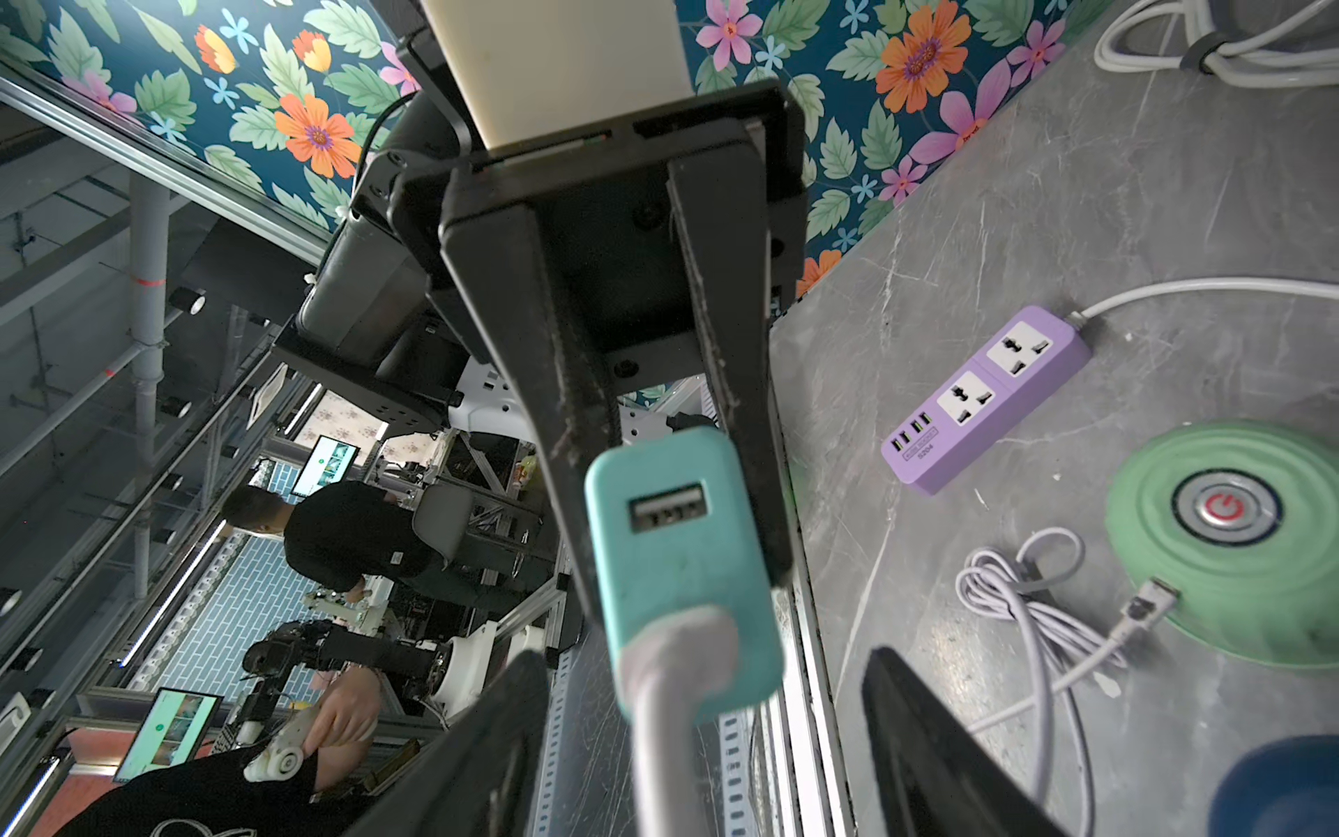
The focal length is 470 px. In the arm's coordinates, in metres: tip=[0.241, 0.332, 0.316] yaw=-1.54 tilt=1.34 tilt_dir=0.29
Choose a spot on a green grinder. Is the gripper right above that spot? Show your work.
Green grinder: at (1224, 498)
Spot straight below the gripper: (1137, 806)
Error right in the picture ≈ 0.100 m
Error up in the picture ≈ 0.075 m
Picture right, in the arm's axes = (cos(yaw), sin(yaw)) = (cos(-1.54), sin(-1.54)) = (0.031, -1.000)
Picture up, in the arm's axes = (-sin(yaw), cos(yaw)) = (1.000, 0.031)
Move = error right × picture right + error up × picture up = 0.100 × (0.031, -1.000) + 0.075 × (1.000, 0.031) = (0.078, -0.098) m
Goal = tip + move = (0.241, 0.332) + (0.078, -0.098) = (0.319, 0.234) m
Distance to move = √(0.078² + (-0.098)²) = 0.125 m
Lined up (within 0.02 m)? 0.125 ≥ 0.02, so no
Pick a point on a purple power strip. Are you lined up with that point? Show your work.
Purple power strip: at (1034, 356)
Spot straight below the gripper: (1137, 806)
Error right in the picture ≈ 0.076 m, after correcting for the viewing angle (in raw pixels, the point is left of the landing spot)
Error up in the picture ≈ 0.237 m
Picture right, in the arm's axes = (cos(yaw), sin(yaw)) = (cos(-1.54), sin(-1.54)) = (0.031, -1.000)
Picture up, in the arm's axes = (-sin(yaw), cos(yaw)) = (1.000, 0.031)
Move = error right × picture right + error up × picture up = 0.076 × (0.031, -1.000) + 0.237 × (1.000, 0.031) = (0.239, -0.069) m
Goal = tip + move = (0.241, 0.332) + (0.239, -0.069) = (0.480, 0.263) m
Distance to move = √(0.239² + (-0.069)²) = 0.249 m
Lined up (within 0.02 m)? 0.249 ≥ 0.02, so no
